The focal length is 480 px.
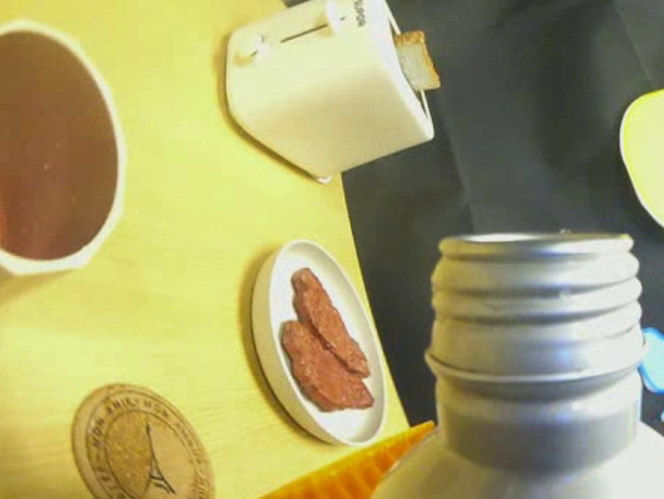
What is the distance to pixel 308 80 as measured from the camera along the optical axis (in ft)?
1.440

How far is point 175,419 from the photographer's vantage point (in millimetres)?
310

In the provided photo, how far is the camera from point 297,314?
46.9cm

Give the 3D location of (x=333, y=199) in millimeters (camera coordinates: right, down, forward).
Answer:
(0, -83, 717)

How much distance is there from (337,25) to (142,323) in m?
0.336

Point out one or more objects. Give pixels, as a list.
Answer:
- cup (27, 148)

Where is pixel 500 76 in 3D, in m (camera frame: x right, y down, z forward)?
(0.248, -0.320, 0.696)

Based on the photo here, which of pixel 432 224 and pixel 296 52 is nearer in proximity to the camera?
pixel 296 52

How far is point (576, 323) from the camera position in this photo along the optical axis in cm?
6.6

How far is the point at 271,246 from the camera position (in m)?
0.504

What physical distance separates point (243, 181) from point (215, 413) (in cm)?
25.8

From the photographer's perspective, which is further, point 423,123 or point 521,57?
point 521,57

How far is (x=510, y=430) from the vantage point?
7.0 cm

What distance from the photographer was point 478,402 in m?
0.074

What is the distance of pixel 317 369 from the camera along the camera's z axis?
0.433m

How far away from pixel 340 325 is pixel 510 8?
669 millimetres

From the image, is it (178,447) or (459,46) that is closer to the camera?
(178,447)

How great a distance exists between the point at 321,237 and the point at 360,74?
0.258 meters
